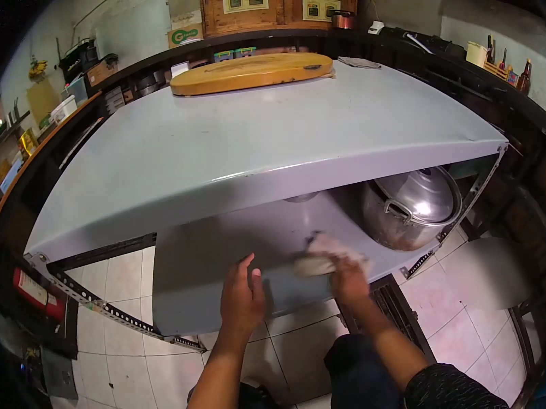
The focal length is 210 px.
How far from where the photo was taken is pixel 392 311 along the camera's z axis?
697 mm

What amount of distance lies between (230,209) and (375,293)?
823mm

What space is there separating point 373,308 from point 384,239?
8.45 inches

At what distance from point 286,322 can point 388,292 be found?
449mm

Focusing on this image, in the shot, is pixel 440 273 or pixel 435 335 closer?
pixel 435 335

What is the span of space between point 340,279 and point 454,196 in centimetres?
40.6

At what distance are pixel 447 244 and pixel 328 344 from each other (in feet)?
2.60

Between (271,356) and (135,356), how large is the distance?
24.65 inches

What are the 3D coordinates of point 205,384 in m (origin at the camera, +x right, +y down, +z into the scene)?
(-0.123, 0.295, 0.237)

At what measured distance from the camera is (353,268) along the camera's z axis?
0.49m

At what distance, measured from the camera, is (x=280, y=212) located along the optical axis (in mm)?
692

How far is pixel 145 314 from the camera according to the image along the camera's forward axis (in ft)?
2.47

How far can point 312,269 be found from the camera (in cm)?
51.1

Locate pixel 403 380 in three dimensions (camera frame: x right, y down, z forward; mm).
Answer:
(236, 334, 228)

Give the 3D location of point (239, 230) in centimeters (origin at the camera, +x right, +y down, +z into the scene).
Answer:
(-10.4, 7.9, 64.7)

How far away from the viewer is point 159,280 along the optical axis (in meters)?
0.56

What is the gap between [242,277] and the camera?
34.2cm

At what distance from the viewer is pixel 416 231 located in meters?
0.47

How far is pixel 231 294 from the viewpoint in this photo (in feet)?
1.07
